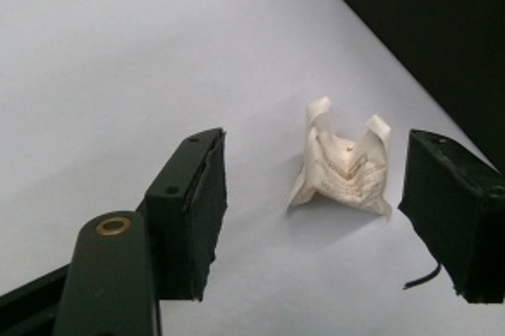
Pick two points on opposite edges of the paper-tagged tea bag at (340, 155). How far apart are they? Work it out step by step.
True size ≈ 2.6 cm
Endpoints: (304, 151), (386, 160)
Size in the image = √((386 - 304)² + (160 - 151)²) = 82 px
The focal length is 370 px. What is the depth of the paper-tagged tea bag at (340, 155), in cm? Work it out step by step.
Distance = focal length · true size / size in the image = 370 · 2.6 / 82 = 11.7 cm
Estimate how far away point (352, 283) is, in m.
0.142
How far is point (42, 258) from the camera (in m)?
0.136
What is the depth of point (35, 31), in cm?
16.8
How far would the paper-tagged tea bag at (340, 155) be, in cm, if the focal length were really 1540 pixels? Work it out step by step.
Distance = focal length · true size / size in the image = 1540 · 2.6 / 82 = 48.8 cm
